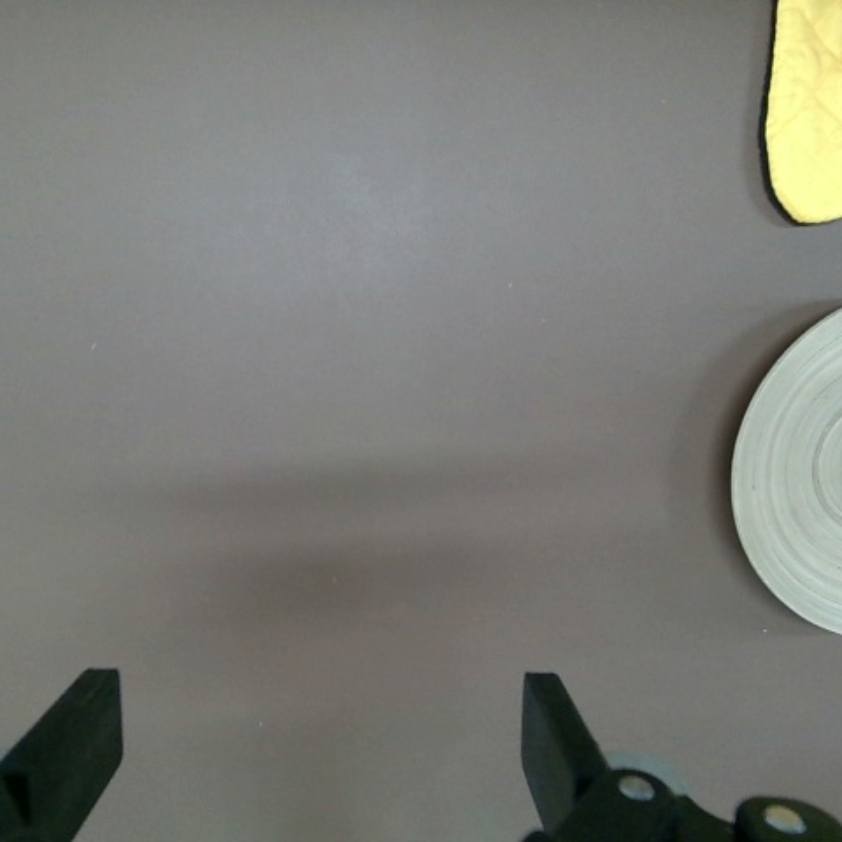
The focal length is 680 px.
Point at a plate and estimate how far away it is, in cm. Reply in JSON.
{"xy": [828, 455], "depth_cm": 56.7}
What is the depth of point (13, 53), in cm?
51.5
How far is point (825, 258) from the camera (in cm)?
55.6
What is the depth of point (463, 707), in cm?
61.1
